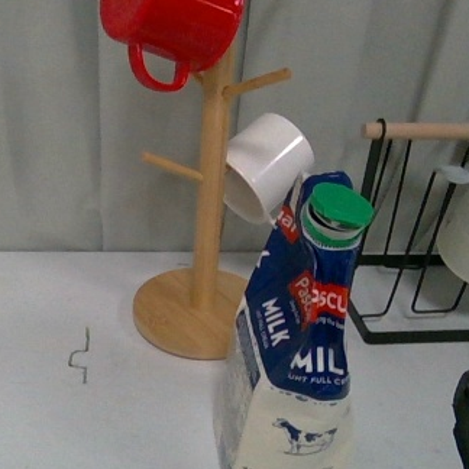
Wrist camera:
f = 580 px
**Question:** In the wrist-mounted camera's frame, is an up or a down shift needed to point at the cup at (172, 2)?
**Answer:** up

